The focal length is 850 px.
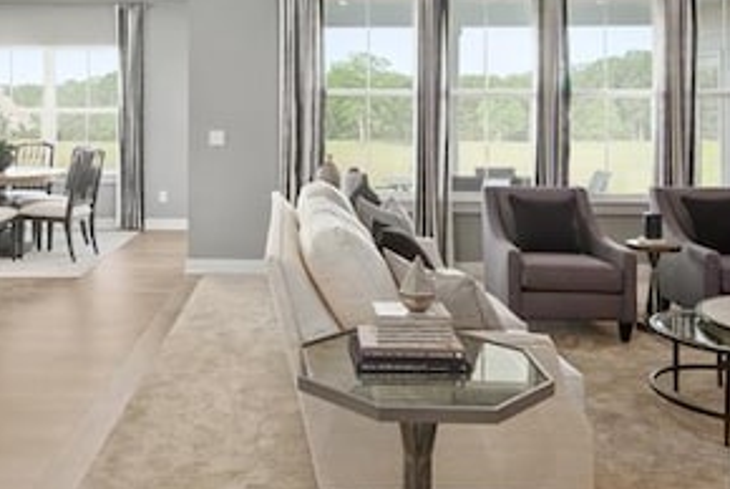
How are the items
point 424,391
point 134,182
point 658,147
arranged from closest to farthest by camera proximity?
point 424,391 < point 658,147 < point 134,182

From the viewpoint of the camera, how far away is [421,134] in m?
6.97

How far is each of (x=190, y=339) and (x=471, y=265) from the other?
3.09 meters

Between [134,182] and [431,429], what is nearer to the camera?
[431,429]

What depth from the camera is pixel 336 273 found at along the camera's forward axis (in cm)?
279

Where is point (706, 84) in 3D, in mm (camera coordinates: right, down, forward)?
(2799, -1343, 7324)

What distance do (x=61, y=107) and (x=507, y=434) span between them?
8.30 metres

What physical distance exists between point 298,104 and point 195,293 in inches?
71.3

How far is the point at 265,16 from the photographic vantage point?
22.4 ft

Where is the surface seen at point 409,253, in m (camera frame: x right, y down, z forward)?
(0.18, 0.03, 3.65)

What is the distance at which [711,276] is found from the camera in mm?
4832

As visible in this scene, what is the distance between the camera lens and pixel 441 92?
6938 millimetres

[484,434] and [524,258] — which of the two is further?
[524,258]

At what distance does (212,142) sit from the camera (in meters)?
6.92

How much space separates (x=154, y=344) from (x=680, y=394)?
267 cm

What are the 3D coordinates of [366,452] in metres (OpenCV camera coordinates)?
(0.00, 0.61, 2.58)

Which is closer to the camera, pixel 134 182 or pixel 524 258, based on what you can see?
pixel 524 258

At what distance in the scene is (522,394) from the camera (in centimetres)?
202

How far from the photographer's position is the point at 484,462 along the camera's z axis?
104 inches

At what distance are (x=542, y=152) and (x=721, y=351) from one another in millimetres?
3839

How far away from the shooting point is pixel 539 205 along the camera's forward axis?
556 centimetres

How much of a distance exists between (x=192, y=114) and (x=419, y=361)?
5.21 m

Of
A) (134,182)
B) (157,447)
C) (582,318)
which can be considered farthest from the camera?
(134,182)
